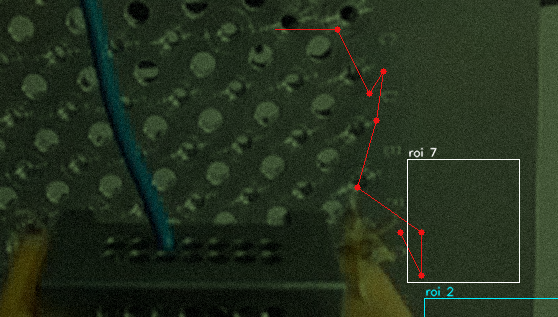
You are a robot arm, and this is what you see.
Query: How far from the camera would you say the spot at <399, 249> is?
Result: Close to 31.9 cm.
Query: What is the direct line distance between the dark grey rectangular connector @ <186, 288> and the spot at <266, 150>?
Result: The distance is about 18.5 cm.
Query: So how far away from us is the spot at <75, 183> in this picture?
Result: Roughly 30.3 cm from the viewpoint.
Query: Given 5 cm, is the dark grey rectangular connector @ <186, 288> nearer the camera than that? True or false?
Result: False
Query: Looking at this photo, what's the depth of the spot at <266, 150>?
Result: 30.3 cm.
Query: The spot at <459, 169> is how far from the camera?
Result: Maybe 31.0 cm.
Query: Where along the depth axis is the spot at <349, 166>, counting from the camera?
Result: That's 30.7 cm.
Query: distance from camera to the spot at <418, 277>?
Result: I'd estimate 32.3 cm.
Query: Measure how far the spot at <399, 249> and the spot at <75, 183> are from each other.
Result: 12.4 cm or so.
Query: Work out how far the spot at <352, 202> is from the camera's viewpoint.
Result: Somewhere near 31.2 cm.
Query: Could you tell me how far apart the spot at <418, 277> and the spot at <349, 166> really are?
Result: 5.3 cm
